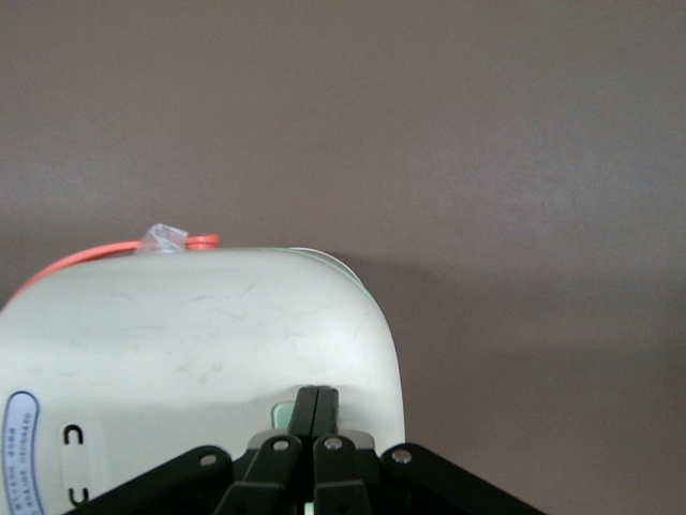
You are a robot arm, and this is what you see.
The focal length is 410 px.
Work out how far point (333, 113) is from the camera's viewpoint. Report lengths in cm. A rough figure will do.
approx. 34 cm
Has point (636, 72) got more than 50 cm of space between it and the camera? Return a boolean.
false
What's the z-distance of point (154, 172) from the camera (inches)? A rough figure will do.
approx. 13 in
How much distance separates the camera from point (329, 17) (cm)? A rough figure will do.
approx. 33 cm
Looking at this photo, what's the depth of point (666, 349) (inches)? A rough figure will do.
approx. 14 in
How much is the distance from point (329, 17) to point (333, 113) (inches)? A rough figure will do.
approx. 3 in
